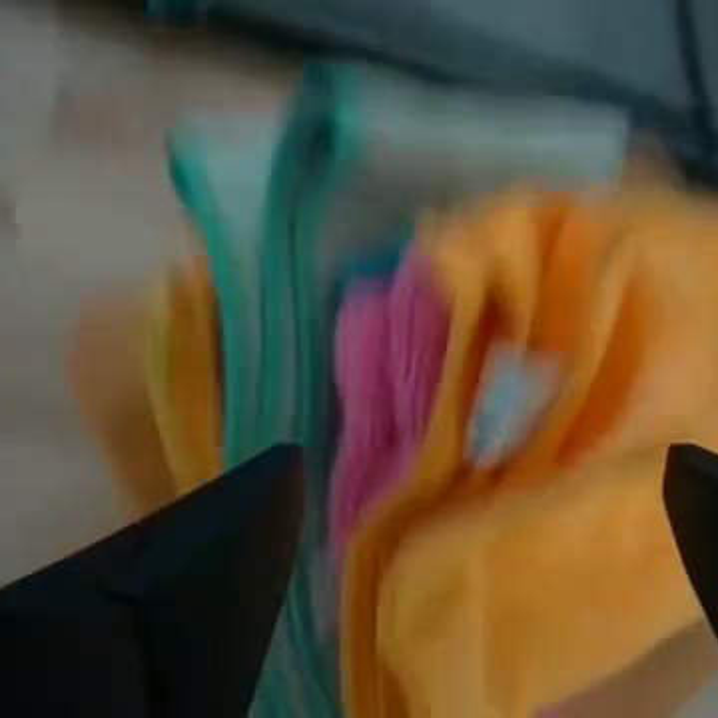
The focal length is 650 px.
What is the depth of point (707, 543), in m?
0.092
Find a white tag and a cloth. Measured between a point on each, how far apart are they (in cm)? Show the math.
White tag: at (521, 375), depth ≈ 19.0 cm
Cloth: at (517, 585), depth ≈ 17.9 cm
Offset across the image ≈ 5.8 cm
Depth offset = 19.0 - 17.9 = 1.1 cm
Distance = √(offset across the image² + depth offset²) = √(5.8² + 1.1²) = 5.9 cm
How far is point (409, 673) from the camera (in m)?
0.165
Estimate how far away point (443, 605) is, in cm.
16.9
